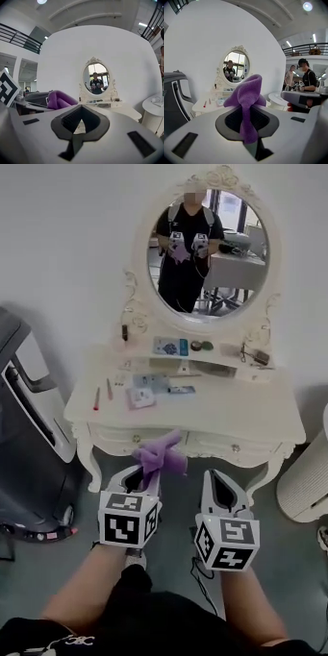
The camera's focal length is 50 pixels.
The depth at pixel <41, 46> is 68 inches.
The distance between the lens and pixel <89, 93> is 32 inches.
Seen from the camera, pixel <123, 64> lies at a depth of 25 inches.
As the crow flies, pixel <63, 70> to pixel <41, 46> is 97 inches.
The image puts pixel <109, 77> at a depth of 28 inches.
